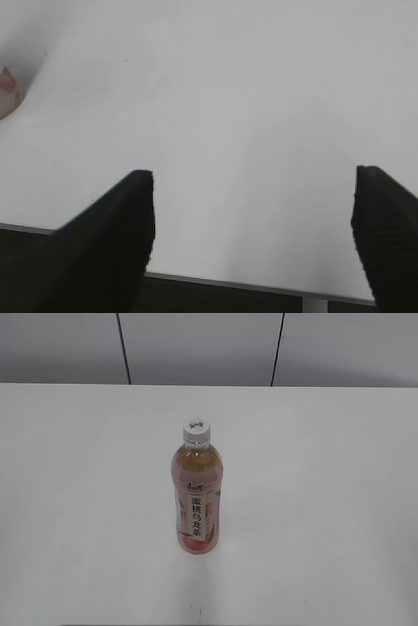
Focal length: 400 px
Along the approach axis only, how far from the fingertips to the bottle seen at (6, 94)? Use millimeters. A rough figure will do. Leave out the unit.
278
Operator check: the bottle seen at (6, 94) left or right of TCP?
left
